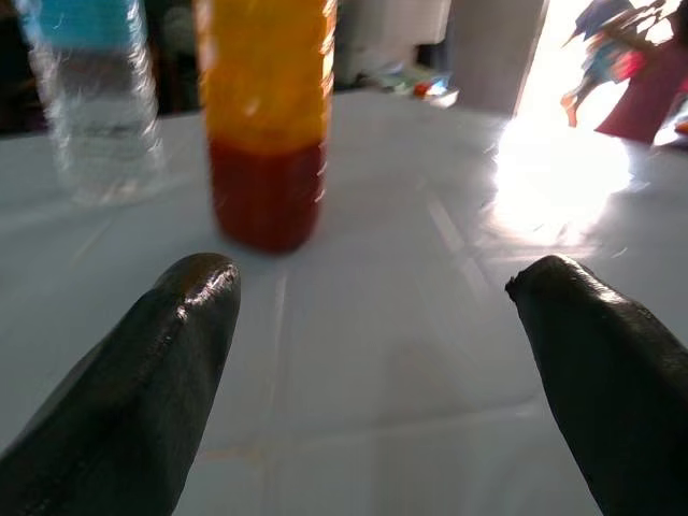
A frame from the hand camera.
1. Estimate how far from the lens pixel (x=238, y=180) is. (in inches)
Close to 8.6 inches.
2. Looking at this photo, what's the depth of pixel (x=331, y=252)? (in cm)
Roughly 23.7 centimetres.
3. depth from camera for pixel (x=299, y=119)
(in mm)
About 203 millimetres.
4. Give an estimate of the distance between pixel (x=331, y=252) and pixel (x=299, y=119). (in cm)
7.2 centimetres or so.
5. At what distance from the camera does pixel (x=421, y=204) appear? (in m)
0.309 metres.
